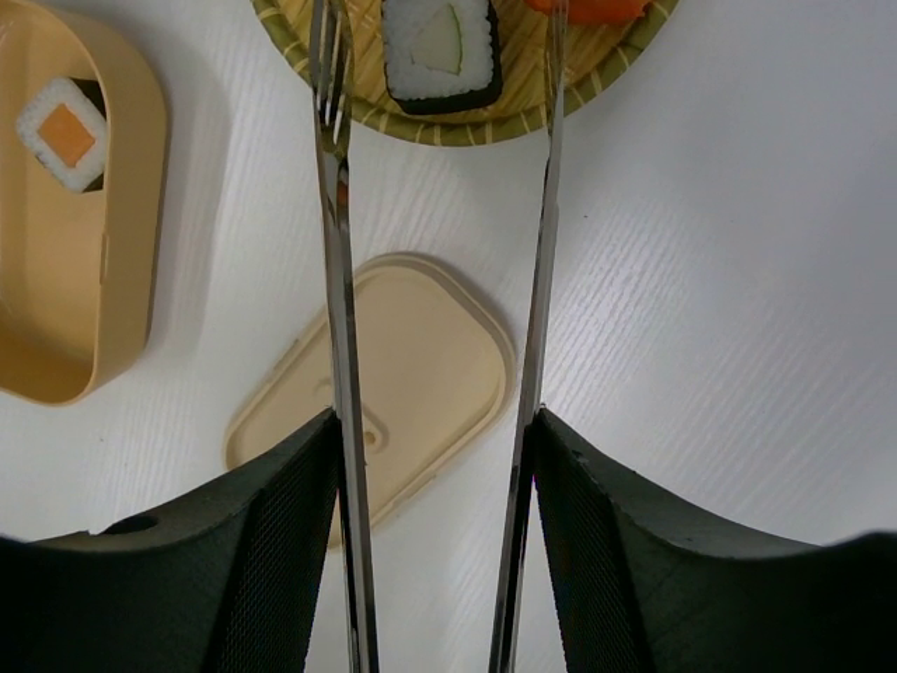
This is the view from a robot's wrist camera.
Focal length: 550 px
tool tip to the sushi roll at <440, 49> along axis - 127 millimetres
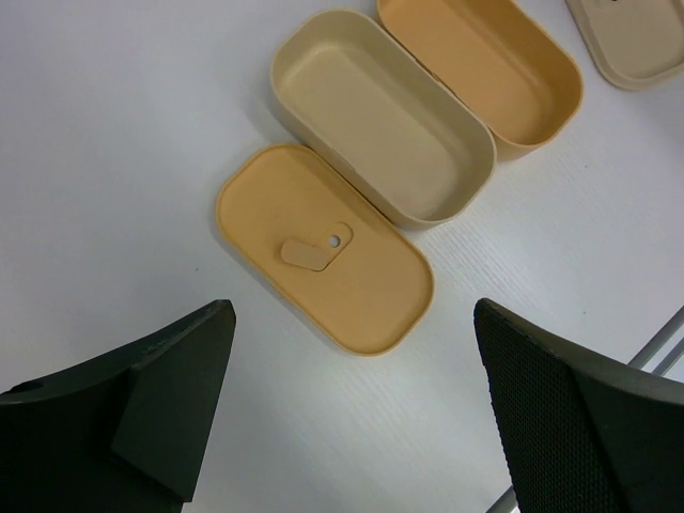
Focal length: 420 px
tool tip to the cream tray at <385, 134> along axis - 230 millimetres
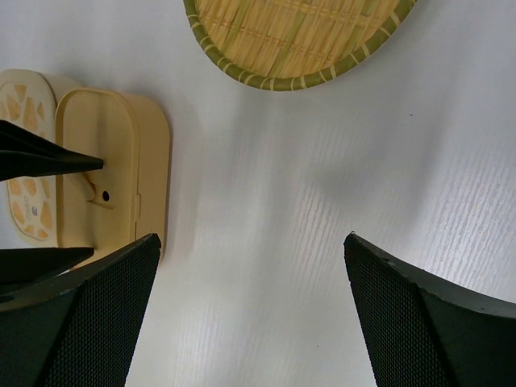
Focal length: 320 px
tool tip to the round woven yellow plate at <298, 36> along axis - 144 millimetres
